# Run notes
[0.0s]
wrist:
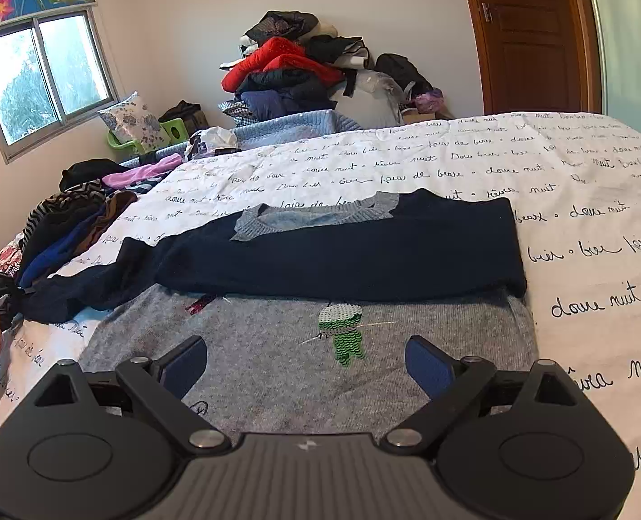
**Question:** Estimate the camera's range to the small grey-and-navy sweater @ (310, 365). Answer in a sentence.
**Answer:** The small grey-and-navy sweater @ (310, 365) sits about 0.228 meters away.

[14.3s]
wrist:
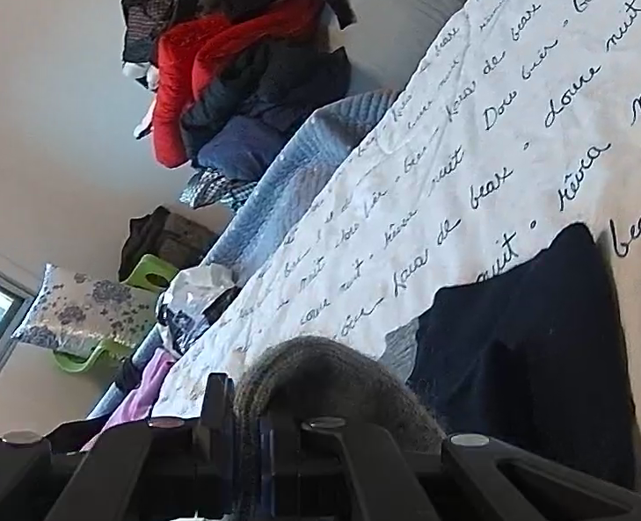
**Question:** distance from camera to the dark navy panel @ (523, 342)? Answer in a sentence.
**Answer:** The camera is 0.264 meters from the dark navy panel @ (523, 342).

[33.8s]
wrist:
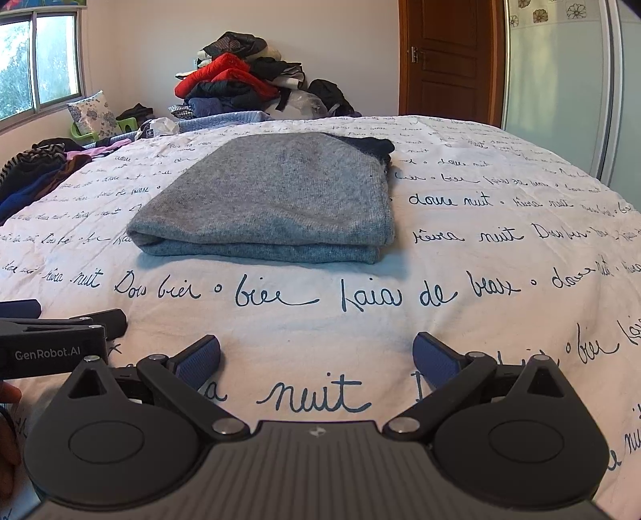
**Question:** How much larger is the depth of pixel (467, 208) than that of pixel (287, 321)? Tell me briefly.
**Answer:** Around 0.100 meters, I think.

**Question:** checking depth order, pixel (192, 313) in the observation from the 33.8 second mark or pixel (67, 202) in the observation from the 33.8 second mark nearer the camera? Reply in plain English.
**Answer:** Should be pixel (192, 313) in the observation from the 33.8 second mark.

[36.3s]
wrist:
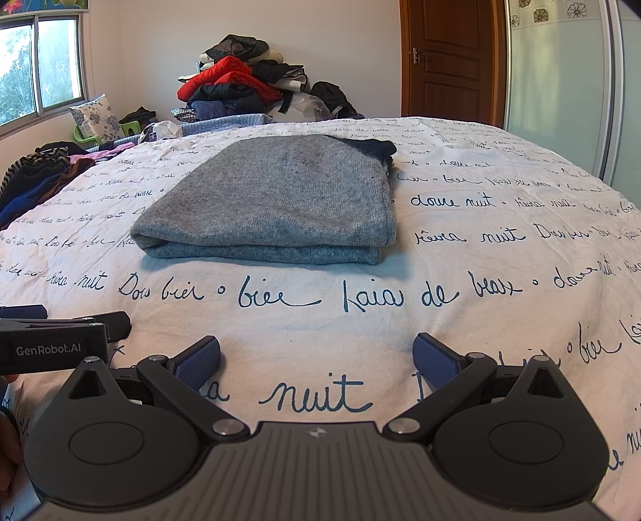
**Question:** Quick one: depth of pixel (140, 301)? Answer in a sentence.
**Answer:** Its depth is about 0.181 meters.

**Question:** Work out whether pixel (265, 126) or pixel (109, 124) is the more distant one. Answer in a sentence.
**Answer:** Pixel (109, 124) is farther.

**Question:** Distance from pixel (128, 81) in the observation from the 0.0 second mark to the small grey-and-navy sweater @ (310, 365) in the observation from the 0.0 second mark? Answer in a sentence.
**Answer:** I get 2.970 meters.

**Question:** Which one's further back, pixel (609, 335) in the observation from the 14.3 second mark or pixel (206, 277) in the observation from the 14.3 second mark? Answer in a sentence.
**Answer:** Pixel (206, 277) in the observation from the 14.3 second mark is the more distant one.

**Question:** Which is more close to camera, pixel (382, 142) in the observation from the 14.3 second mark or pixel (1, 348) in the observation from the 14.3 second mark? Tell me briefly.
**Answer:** pixel (382, 142) in the observation from the 14.3 second mark

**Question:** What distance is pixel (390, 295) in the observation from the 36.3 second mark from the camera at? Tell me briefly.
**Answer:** 0.171 meters or so.

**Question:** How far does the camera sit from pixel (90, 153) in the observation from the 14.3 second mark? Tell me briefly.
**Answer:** Somewhere near 2.869 meters.

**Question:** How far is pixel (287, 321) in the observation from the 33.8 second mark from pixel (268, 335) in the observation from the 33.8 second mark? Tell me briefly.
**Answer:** Looks like 0.013 meters.

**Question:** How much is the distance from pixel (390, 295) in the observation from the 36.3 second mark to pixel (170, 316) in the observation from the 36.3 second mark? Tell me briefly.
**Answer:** 0.135 meters or so.

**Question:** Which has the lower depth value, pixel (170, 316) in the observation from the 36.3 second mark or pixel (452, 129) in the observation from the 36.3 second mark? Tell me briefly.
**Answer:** pixel (170, 316) in the observation from the 36.3 second mark

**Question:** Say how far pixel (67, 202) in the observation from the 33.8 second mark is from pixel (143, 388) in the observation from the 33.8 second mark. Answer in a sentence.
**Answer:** The distance is about 0.507 meters.

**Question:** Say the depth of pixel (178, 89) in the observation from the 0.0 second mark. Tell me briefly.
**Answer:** Around 2.500 meters.

